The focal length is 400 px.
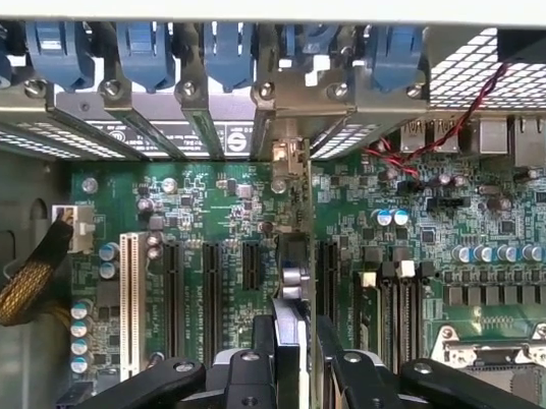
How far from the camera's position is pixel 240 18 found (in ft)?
0.215

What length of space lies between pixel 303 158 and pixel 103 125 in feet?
0.237

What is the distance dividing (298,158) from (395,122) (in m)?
0.043

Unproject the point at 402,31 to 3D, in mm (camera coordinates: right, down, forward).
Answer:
(30, -40, 93)

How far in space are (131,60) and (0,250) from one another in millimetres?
117

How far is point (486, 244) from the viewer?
22.5cm

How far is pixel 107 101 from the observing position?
105 millimetres

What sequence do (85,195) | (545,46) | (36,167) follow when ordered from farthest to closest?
(85,195)
(36,167)
(545,46)

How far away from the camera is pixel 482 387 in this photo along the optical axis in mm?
94

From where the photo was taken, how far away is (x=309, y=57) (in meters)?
0.107

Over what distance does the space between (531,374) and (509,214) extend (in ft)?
0.295

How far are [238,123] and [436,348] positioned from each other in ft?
0.561

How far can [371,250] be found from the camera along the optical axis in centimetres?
21.7

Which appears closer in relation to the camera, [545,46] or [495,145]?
[545,46]

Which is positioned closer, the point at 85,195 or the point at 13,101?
the point at 13,101

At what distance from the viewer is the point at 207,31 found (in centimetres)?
9.3

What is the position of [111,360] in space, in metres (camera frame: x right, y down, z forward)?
(-0.085, 0.082, 0.206)

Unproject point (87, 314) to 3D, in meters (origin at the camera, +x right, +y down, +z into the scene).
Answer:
(-0.096, 0.057, 0.203)

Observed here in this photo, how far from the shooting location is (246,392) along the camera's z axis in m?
0.089

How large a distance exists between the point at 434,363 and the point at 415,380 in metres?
0.011

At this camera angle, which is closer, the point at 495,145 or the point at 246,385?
the point at 246,385

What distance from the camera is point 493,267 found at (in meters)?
0.225

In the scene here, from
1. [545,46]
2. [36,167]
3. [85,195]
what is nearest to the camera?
[545,46]
